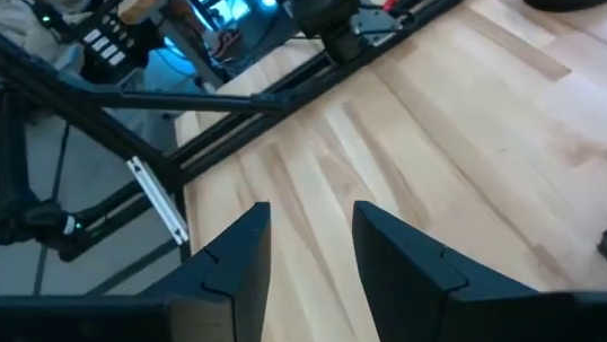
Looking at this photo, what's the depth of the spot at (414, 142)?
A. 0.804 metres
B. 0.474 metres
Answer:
B
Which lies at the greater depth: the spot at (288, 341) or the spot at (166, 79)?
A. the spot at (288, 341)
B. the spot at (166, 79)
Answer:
B
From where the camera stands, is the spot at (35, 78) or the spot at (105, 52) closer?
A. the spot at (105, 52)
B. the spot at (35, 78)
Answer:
B
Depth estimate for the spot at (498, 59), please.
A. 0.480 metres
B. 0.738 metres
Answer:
A
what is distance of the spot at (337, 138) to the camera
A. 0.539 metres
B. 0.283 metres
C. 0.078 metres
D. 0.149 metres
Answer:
A
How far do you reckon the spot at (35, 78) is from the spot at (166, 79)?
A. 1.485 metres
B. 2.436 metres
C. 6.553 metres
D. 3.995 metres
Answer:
A
